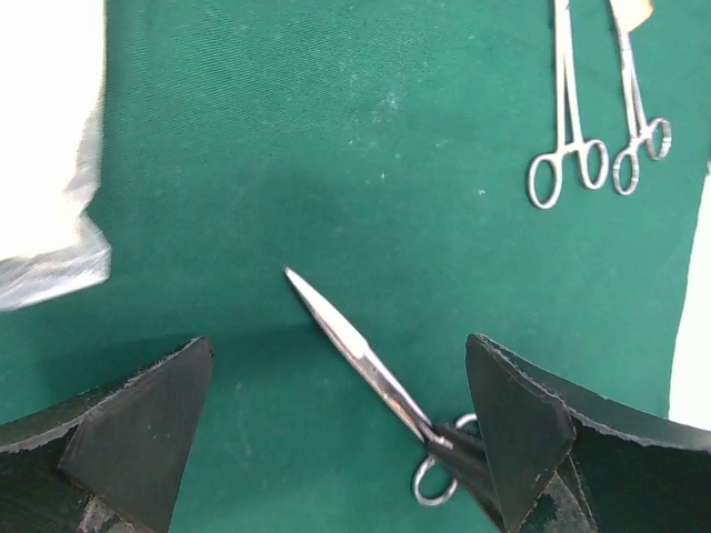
Out of the spot at x=590, y=445 and the spot at x=566, y=230, which one is the farther away? the spot at x=566, y=230
Which is nearer to the camera, would you say: the spot at x=411, y=70 or the spot at x=79, y=103? the spot at x=79, y=103
Measure how far the spot at x=79, y=103 and the spot at x=590, y=445 are from each other. around 0.140 m
Could you estimate how far the spot at x=203, y=503 is from the camera? around 0.165 m
Determine whether the spot at x=259, y=308 is located at a distance greater than 0.079 m from the camera. Answer yes or no. yes
What's the camera depth reading for the spot at x=522, y=228? around 0.232 m
what's the real distance the spot at x=411, y=70 to the spot at x=566, y=230 around 0.136 m
